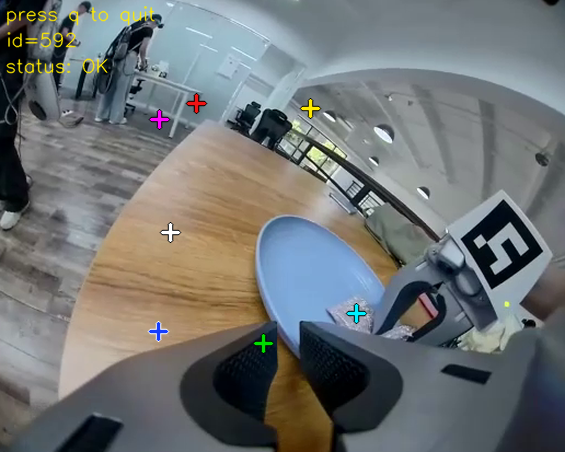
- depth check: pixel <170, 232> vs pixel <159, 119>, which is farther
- Between pixel <170, 232> and pixel <159, 119>, the greater distance from the camera belongs to pixel <159, 119>.
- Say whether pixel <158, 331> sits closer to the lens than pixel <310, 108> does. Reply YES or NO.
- YES.
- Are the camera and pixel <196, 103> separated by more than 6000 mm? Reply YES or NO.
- NO.
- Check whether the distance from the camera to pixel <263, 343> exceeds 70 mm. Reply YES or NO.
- YES.
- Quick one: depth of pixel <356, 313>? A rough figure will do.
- Pixel <356, 313> has a depth from the camera of 170 mm.
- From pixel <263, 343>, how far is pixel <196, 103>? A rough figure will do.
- In the real scene, pixel <263, 343> and pixel <196, 103> are separated by 3958 mm, point to point.
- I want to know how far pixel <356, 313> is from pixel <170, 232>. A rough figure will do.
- Measured in 3D, the distance from pixel <356, 313> to pixel <170, 232> is 225 mm.
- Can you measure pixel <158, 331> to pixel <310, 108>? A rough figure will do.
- The distance separating pixel <158, 331> and pixel <310, 108> is roughly 6124 mm.
